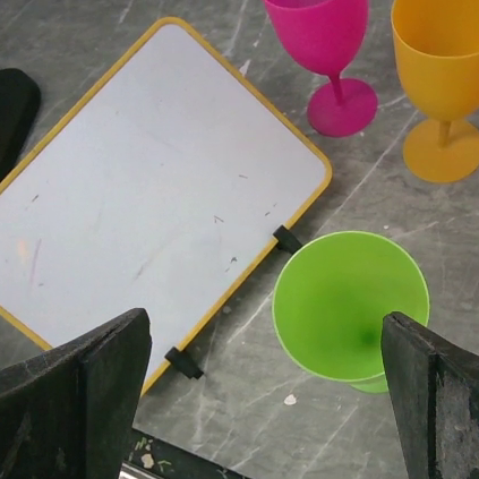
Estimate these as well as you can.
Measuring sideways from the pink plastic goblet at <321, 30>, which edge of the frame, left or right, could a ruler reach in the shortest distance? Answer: right
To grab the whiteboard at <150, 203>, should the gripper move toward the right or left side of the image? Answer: left
